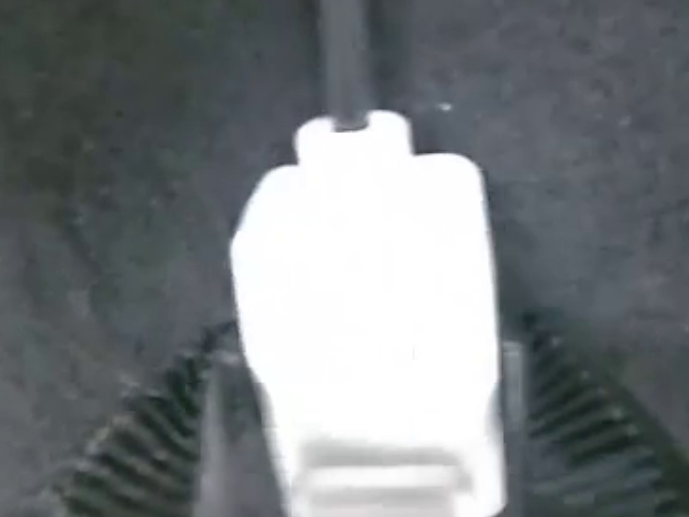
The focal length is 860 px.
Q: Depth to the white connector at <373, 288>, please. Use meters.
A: 0.10 meters
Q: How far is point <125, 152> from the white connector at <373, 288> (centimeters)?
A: 4 centimeters
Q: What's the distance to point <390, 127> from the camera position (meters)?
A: 0.10 meters
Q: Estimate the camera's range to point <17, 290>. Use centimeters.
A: 13 centimeters
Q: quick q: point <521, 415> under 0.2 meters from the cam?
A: yes
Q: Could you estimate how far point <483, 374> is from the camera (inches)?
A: 4 inches
